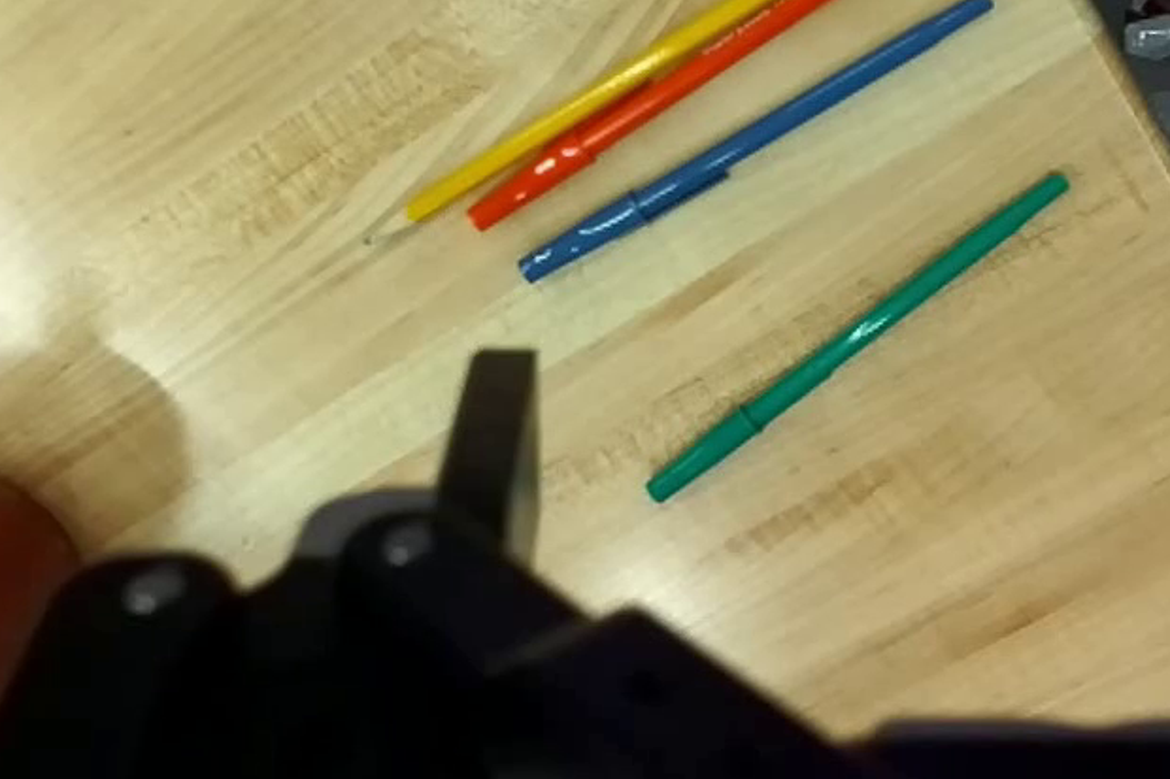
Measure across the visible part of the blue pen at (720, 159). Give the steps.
True size ~ 15.1 cm
Edge pixels: (525, 274), (992, 1)
Size in pixels = sqrt((992 - 525)**2 + (274 - 1)**2) = 541 px
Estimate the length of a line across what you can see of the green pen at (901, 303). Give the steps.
True size ~ 15.4 cm
Edge pixels: (649, 495), (1066, 179)
Size in pixels = sqrt((1066 - 649)**2 + (495 - 179)**2) = 523 px
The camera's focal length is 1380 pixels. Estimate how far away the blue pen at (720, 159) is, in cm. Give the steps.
Depth = focal length * true size / size in pixels = 1380 * 15.1 / 541 = 38.5 cm
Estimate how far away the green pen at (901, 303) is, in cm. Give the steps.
Depth = focal length * true size / size in pixels = 1380 * 15.4 / 523 = 40.6 cm
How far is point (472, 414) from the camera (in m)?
0.137
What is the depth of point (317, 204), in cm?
40.2
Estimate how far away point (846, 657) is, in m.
0.444
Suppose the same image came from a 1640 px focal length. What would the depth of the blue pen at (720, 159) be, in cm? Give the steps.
Depth = focal length * true size / size in pixels = 1640 * 15.1 / 541 = 45.8 cm
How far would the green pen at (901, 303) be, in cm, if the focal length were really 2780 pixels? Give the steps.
Depth = focal length * true size / size in pixels = 2780 * 15.4 / 523 = 81.9 cm
